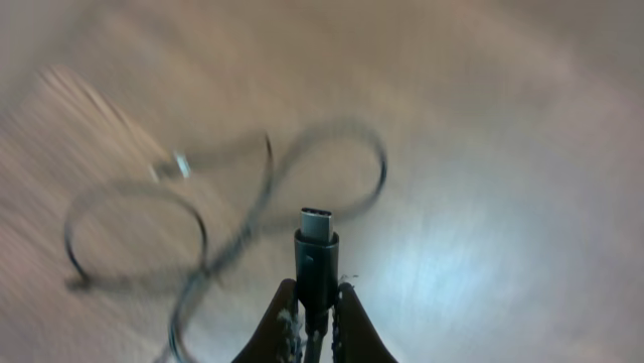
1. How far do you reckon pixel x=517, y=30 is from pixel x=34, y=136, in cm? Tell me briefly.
Around 59.7 cm, point to point.
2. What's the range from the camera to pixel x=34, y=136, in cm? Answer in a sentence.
It's 39.6 cm away.
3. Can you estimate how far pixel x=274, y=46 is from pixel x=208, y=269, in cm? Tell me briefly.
Just about 27.3 cm.
